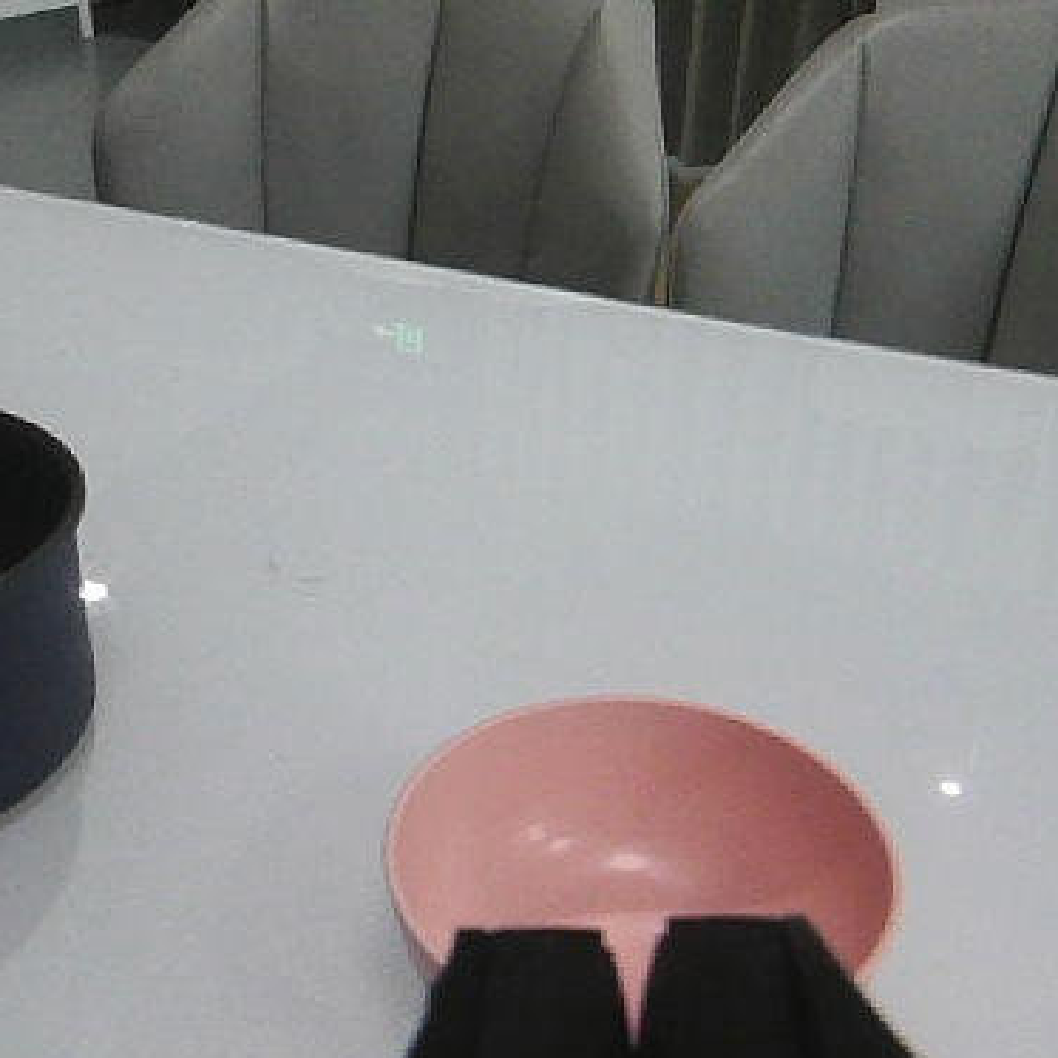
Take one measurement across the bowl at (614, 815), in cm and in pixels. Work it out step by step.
True size ≈ 13.5 cm
Edges: (387, 856), (894, 856)
Apparent size = 894 − 387 = 507 px
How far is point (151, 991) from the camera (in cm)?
38.9
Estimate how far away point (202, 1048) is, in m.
0.375
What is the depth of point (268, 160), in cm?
118.5
